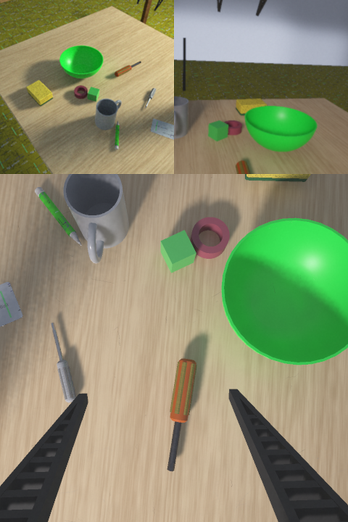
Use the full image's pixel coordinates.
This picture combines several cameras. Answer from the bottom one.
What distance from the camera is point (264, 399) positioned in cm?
42.8

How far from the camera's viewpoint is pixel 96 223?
0.368 metres

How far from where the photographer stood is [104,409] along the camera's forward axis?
1.365 ft

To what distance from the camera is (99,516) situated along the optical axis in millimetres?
402

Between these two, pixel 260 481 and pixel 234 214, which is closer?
pixel 260 481

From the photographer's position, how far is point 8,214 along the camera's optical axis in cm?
43.7

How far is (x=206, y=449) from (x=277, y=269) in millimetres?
258

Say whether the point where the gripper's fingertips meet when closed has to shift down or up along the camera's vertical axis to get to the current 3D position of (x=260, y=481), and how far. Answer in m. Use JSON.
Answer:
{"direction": "down", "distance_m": 0.153}

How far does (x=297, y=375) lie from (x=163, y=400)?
0.595 feet

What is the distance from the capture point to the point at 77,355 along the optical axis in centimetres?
42.2

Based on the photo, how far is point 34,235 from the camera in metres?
0.436

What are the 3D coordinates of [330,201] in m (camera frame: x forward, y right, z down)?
(0.462, 0.220, -0.207)

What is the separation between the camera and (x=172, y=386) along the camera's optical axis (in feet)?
1.390

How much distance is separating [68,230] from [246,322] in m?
0.271

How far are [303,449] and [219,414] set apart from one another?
0.117 meters

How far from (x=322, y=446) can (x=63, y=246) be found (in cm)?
43.8

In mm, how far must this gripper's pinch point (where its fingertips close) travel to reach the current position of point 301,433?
357

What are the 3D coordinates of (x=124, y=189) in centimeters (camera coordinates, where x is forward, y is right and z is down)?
(44.9, -6.9, -22.3)

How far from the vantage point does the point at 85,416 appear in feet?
1.358

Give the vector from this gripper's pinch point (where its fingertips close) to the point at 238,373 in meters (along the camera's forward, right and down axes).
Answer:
(0.303, 0.091, 0.014)

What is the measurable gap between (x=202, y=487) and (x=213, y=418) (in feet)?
0.289

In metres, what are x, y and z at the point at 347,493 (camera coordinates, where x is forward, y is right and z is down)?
(0.421, 0.222, 0.187)
